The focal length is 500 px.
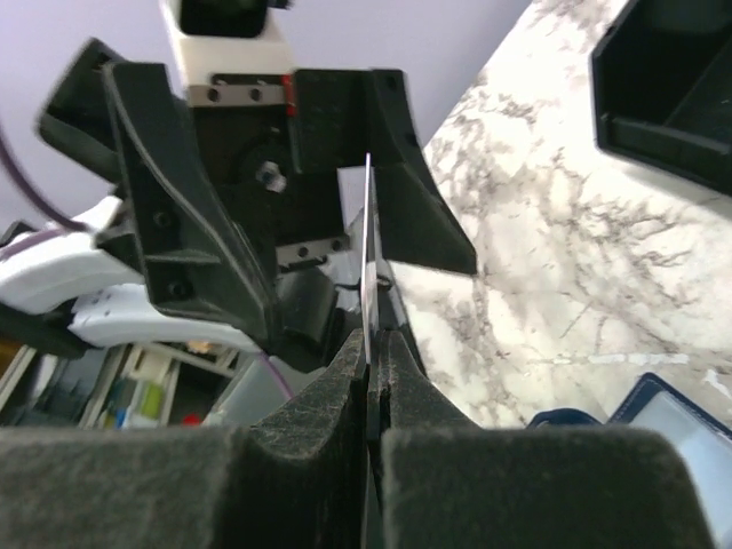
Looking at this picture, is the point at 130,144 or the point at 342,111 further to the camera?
the point at 342,111

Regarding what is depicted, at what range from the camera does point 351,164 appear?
0.842 feet

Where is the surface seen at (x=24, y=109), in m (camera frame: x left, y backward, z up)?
(0.400, -0.606, 0.194)

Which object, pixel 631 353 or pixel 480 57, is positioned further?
pixel 480 57

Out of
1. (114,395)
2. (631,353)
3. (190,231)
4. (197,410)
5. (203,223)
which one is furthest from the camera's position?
(197,410)

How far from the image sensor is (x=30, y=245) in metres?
0.437

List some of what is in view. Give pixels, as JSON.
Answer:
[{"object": "pale credit card", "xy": [368, 252]}]

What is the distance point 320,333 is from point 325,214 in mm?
197

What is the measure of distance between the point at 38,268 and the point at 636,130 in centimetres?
46.7

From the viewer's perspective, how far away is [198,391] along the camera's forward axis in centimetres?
264.2

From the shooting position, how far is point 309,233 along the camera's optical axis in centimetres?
26.7

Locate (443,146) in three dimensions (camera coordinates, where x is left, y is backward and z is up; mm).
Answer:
(-97, -617, 159)

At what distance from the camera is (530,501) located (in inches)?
1.18

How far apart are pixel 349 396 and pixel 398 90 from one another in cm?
20.1

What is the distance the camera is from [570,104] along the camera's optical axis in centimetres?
43.0

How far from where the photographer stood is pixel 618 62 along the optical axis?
0.989ft

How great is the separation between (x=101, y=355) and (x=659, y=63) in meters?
2.622

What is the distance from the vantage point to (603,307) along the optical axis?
313 millimetres
